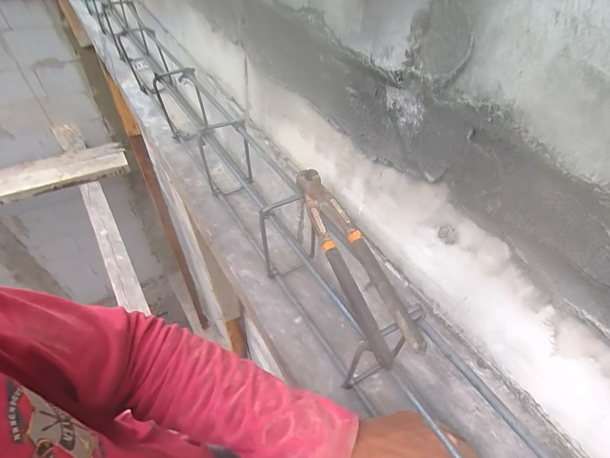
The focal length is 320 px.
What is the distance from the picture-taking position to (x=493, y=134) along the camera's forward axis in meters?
0.196

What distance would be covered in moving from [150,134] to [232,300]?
0.668 meters

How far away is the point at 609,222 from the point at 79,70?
8.611ft

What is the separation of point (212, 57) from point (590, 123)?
59.4cm

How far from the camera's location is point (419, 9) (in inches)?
7.80

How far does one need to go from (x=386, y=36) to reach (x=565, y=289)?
0.201 m

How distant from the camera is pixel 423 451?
0.938 feet

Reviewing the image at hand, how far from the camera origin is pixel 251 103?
0.489m

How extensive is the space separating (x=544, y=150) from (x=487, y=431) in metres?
0.279

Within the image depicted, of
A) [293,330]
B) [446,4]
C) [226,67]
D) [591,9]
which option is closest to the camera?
[591,9]

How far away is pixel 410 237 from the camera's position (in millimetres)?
305

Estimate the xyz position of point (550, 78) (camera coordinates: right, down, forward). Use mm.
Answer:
(120, -74, 159)

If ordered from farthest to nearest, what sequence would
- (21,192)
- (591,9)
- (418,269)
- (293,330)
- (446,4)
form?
(21,192) > (293,330) > (418,269) > (446,4) > (591,9)

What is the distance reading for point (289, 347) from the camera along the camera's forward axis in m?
0.413

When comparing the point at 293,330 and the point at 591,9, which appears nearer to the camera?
the point at 591,9

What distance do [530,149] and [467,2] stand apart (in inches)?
3.43

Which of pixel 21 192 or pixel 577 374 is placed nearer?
pixel 577 374

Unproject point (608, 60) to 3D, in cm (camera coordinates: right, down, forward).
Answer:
(13.1, -7.3, 14.0)

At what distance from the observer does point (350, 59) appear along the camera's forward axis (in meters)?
0.261

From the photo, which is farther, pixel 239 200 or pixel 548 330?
pixel 239 200

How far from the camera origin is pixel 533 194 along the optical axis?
192mm

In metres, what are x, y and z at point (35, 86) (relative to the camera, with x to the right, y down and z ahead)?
(-1.602, -0.848, 1.930)

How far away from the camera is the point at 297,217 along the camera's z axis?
1.650ft
